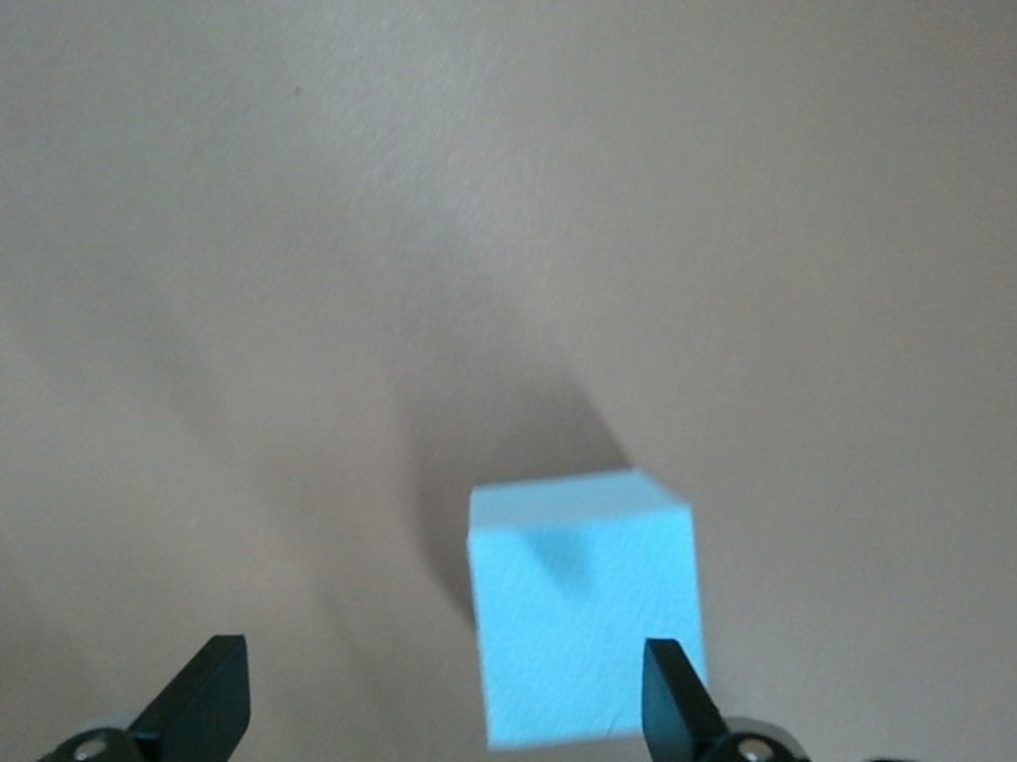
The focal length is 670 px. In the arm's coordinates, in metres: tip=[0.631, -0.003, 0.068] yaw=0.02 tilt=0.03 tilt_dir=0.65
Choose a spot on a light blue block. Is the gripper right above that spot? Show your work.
Light blue block: at (582, 561)
Where the gripper would land: (452, 584)
Offset right in the picture ≈ 0.036 m
Offset up in the picture ≈ 0.024 m
Picture right, in the arm's axes = (cos(yaw), sin(yaw)) = (cos(0.02), sin(0.02)) = (1.000, 0.020)
Picture up, in the arm's axes = (-sin(yaw), cos(yaw)) = (-0.020, 1.000)
Move = offset right × picture right + offset up × picture up = 0.036 × (1.000, 0.020) + 0.024 × (-0.020, 1.000) = (0.036, 0.025) m
New position = tip + move = (0.631, -0.003) + (0.036, 0.025) = (0.667, 0.022) m
Length of the move = √(0.036² + 0.025²) = 0.044 m
Lined up (within 0.02 m)? 0.044 ≥ 0.02, so no
